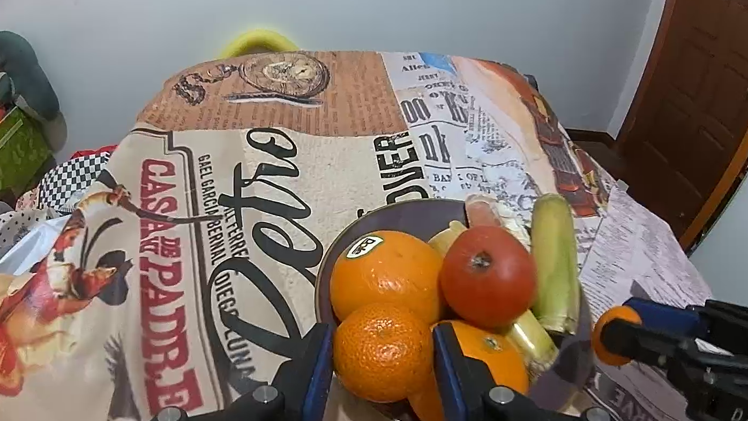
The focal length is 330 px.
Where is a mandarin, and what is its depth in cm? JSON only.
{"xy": [383, 352], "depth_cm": 10.2}
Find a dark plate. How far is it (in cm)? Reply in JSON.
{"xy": [577, 359], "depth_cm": 18.3}
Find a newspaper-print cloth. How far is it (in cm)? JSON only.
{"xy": [213, 235], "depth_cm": 24.1}
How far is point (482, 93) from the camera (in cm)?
42.5
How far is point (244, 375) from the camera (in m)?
0.168
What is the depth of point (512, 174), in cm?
33.2
